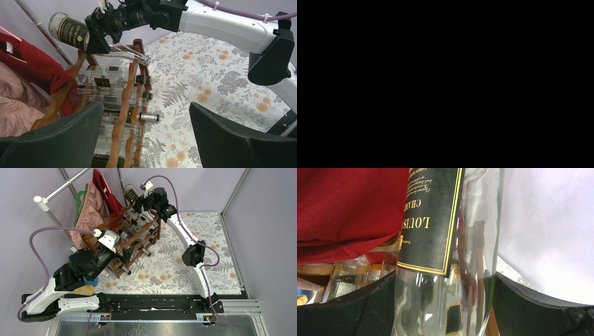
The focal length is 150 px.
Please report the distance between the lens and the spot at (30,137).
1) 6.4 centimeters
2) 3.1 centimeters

1

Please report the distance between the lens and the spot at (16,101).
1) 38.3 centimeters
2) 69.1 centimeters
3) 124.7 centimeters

1

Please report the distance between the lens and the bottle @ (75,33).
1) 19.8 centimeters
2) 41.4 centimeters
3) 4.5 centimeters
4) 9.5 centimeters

2

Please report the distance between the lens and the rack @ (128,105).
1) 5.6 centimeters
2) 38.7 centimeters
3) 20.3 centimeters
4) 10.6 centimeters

2

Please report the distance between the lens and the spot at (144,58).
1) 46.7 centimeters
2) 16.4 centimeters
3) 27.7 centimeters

1

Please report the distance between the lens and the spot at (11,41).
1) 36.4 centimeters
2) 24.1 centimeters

1

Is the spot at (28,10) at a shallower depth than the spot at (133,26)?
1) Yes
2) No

2

